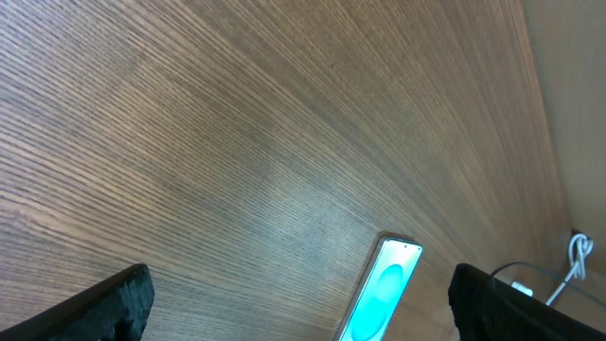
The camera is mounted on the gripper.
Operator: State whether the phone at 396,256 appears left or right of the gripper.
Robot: right
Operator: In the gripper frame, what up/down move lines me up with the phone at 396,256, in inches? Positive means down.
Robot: 5.5
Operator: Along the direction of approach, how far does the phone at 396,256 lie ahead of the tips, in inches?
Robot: 6.7
